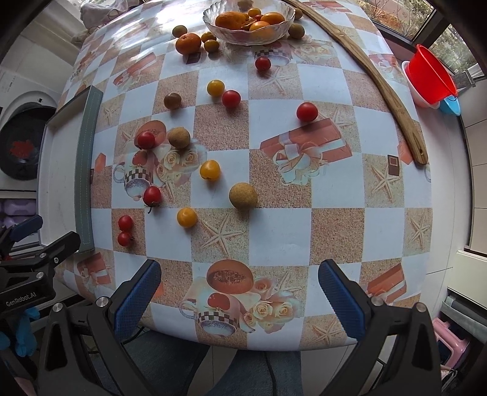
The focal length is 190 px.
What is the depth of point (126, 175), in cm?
22.0
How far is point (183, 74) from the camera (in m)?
0.207
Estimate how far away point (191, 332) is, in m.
0.202
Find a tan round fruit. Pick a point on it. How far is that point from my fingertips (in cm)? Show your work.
Where the fingertips would meet: pixel (240, 259), depth ≈ 12.9 cm
Tan round fruit: pixel (242, 196), depth ≈ 17.3 cm
Forward = object depth - fingertip depth = 17.3 - 12.9 = 4.4 cm
Right of the fingertips ≈ 0.2 cm
Down from the fingertips ≈ -4.8 cm
Distance = √(forward² + right² + down²) = √(4.4² + 0.2² + (-4.8)²) = 6.5 cm
